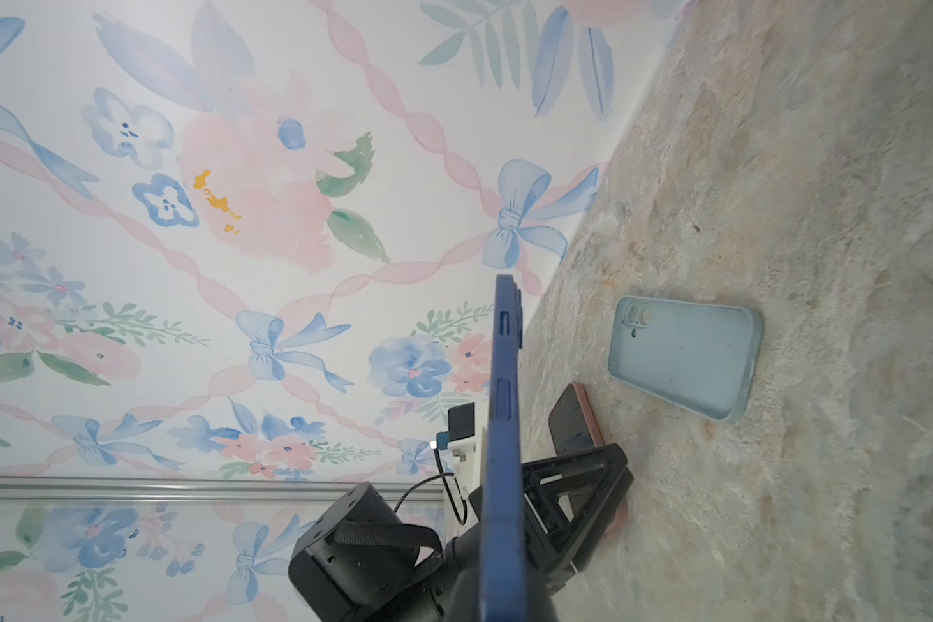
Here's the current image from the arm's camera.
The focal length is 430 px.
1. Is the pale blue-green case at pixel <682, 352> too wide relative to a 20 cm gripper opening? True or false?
false
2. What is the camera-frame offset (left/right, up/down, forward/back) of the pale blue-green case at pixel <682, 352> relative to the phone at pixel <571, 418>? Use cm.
right by 6.6, up by 6.8, back by 12.9
